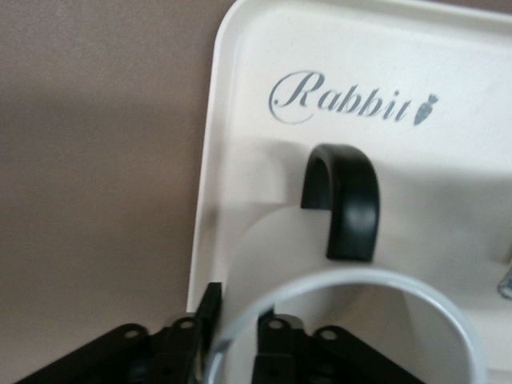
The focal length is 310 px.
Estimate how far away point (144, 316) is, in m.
0.196
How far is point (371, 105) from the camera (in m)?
0.162
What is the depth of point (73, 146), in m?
0.167
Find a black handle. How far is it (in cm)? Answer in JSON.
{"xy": [340, 179], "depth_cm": 11.0}
